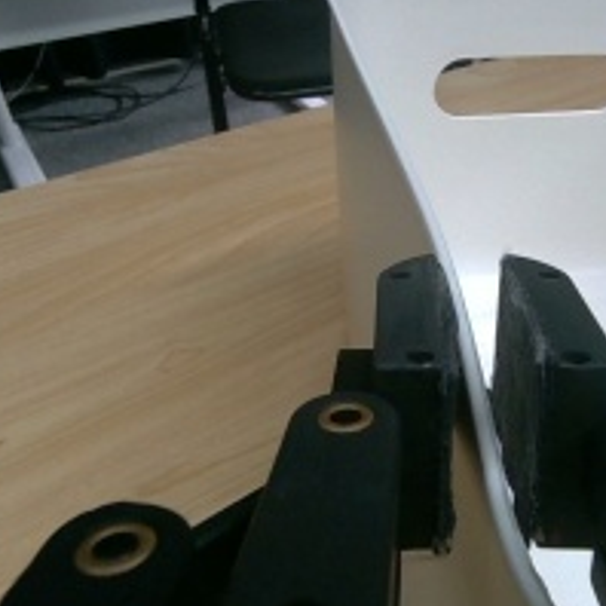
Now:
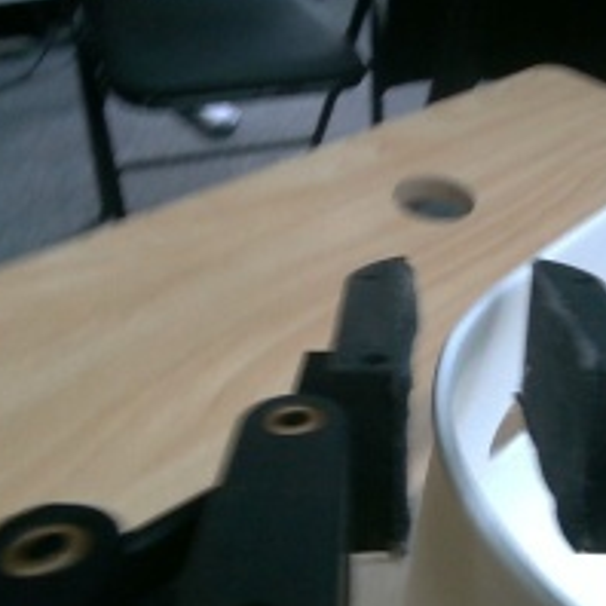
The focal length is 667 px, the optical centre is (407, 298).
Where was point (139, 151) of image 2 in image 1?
hidden
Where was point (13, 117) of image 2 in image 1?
[160, 123]
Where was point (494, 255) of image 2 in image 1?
hidden
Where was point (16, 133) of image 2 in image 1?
[161, 135]
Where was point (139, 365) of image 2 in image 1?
[186, 227]
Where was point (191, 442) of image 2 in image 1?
[212, 273]
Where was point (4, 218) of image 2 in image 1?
hidden
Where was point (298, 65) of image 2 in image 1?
hidden
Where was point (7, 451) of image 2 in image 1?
[87, 270]
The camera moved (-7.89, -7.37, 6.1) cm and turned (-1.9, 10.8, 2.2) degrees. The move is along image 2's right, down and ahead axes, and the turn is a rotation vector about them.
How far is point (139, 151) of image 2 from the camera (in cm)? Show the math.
In image 1: hidden, so can't triangulate
Estimated depth ≈ 147.1 cm
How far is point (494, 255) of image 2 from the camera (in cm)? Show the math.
In image 1: hidden, so can't triangulate
Estimated depth ≈ 36.3 cm
